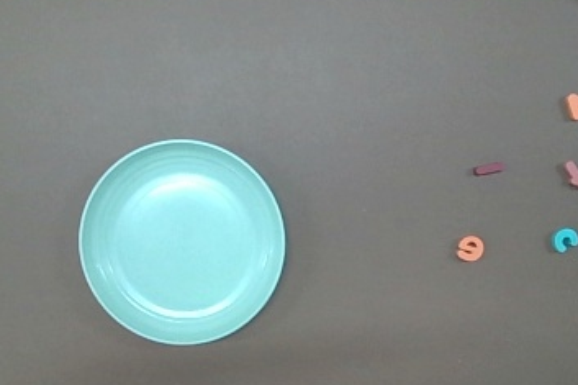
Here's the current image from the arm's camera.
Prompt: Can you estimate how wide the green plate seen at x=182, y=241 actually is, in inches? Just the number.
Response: 7.8

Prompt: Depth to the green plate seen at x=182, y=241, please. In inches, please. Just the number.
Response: 24.7

